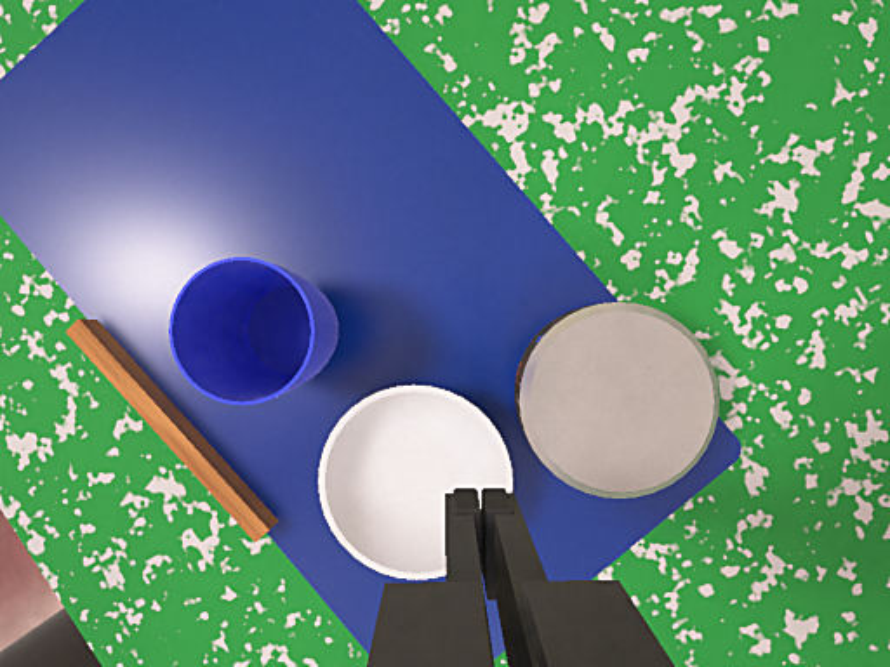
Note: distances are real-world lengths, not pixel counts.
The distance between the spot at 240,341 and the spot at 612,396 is 173 mm.
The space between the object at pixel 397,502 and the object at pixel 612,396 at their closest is 10 mm.
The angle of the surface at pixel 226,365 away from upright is 5 degrees.
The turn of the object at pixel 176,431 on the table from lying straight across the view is 47 degrees.
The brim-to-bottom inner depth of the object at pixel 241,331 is 57 mm.
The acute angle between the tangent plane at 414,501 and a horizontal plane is 0 degrees.
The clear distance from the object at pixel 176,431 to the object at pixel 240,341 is 47 mm.
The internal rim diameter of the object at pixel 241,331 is 54 mm.
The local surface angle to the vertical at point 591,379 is 90 degrees.
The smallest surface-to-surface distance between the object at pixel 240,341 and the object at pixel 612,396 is 84 mm.
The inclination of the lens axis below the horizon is 87 degrees.
